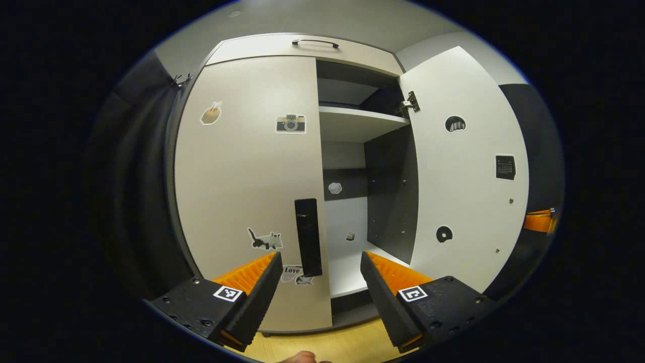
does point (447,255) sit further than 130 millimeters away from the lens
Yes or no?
yes
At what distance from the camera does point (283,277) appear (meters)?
0.241 meters
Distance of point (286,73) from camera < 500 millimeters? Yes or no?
yes
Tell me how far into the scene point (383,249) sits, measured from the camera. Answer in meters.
0.500 meters
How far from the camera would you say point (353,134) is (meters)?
0.474 meters
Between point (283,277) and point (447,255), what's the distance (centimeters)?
33.4 centimeters
